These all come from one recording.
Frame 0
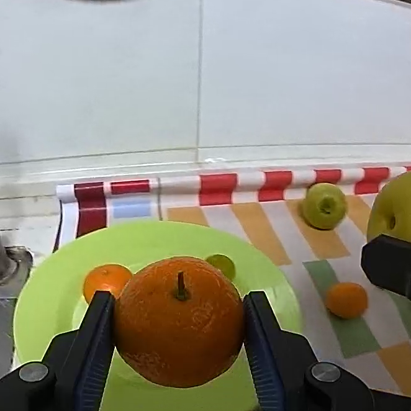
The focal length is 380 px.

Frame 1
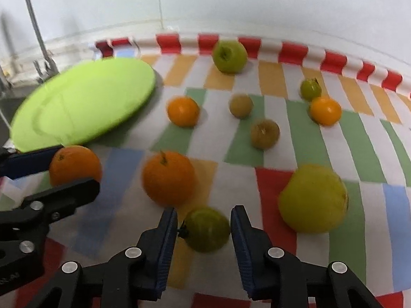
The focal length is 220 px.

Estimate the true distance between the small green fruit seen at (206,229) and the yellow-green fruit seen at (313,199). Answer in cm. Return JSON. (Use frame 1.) {"result_cm": 6.7}
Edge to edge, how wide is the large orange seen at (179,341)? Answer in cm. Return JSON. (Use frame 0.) {"result_cm": 3.7}
